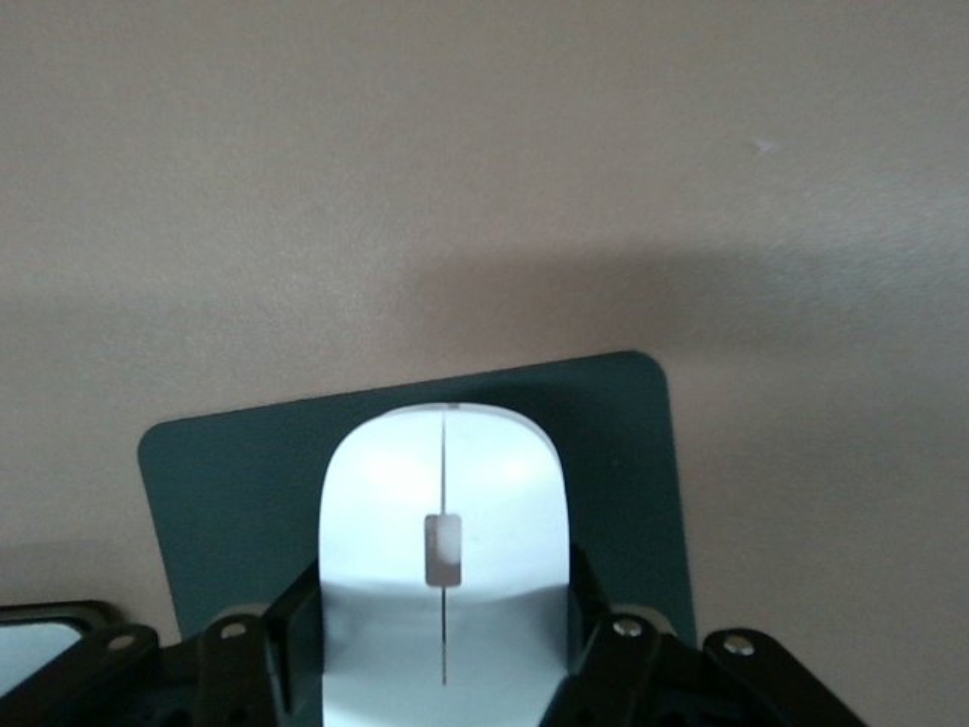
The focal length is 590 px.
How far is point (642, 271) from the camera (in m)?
0.174
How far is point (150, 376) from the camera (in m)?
0.183
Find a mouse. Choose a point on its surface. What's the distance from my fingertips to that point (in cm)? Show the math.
Where the fingertips would meet: pixel (452, 591), depth: about 16.4 cm
Mouse: pixel (445, 511), depth: about 12.4 cm
Forward = object depth - fingertip depth = 12.4 - 16.4 = -4.0 cm
Right of the fingertips: about 0.1 cm
Down from the fingertips: about -3.2 cm
Straight-line distance = sqrt(forward^2 + right^2 + down^2) = sqrt((-4.0)^2 + 0.1^2 + (-3.2)^2) = 5.1 cm
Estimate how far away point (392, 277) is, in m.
0.176
